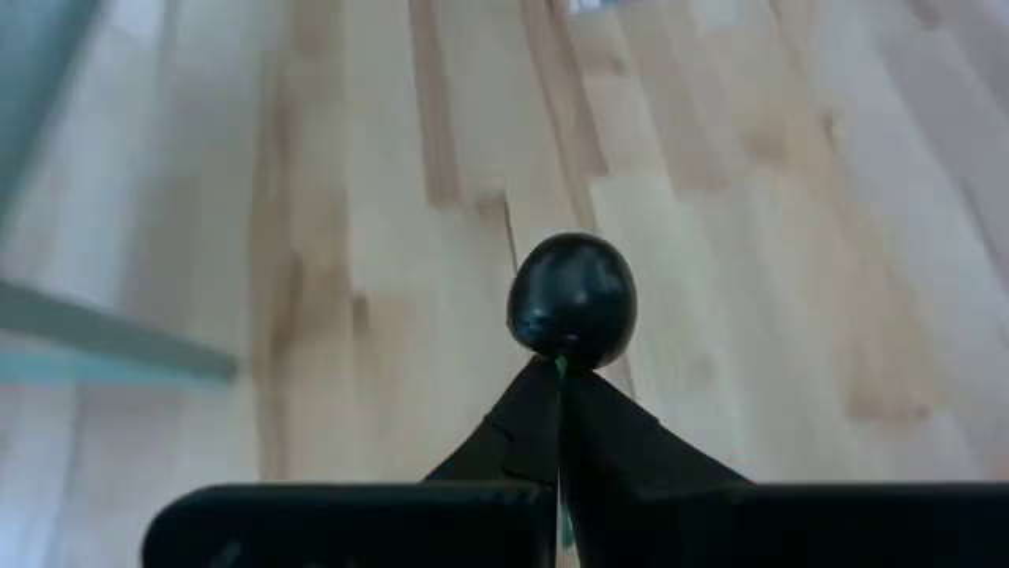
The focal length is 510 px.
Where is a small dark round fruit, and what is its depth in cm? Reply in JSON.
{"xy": [574, 297], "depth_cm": 9.4}
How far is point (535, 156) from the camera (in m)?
0.282
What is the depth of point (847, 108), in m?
0.276
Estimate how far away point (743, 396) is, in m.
0.226
